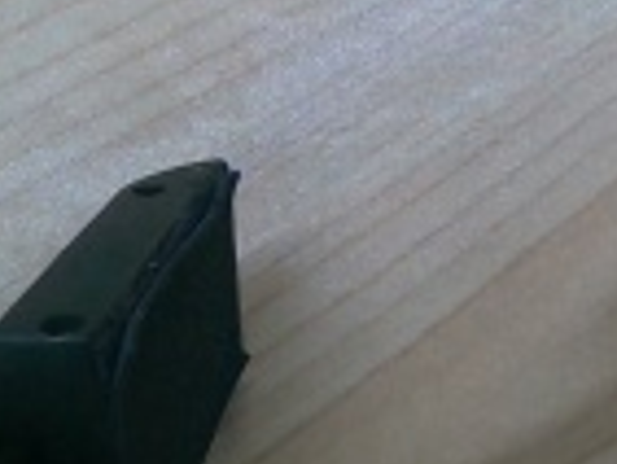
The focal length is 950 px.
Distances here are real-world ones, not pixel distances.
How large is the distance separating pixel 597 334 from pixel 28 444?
0.064 metres

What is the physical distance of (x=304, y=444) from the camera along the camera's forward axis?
0.352ft

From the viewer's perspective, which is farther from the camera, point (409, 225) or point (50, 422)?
point (409, 225)

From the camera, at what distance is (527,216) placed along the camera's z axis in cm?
11.1

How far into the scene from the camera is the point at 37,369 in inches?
2.67

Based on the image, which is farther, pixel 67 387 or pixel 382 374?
pixel 382 374

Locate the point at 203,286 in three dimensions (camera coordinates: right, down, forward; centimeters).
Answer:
(-0.9, 0.5, 8.5)

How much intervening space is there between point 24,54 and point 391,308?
0.180 feet

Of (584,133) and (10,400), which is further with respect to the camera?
(584,133)

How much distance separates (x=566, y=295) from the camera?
0.355 feet

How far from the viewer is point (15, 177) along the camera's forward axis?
117 millimetres

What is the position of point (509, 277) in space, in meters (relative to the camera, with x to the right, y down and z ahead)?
(0.024, 0.005, 0.109)

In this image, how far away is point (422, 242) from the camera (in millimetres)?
111

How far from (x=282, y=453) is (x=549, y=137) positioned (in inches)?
1.89

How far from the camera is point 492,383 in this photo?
107mm

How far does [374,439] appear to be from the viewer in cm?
10.7

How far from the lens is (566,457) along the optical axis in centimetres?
10.4

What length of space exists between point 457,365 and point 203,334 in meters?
0.035

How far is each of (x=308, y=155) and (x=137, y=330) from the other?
0.047m

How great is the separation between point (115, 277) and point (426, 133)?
0.051 m

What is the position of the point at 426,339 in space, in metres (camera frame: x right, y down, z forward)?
(0.014, 0.012, 0.108)
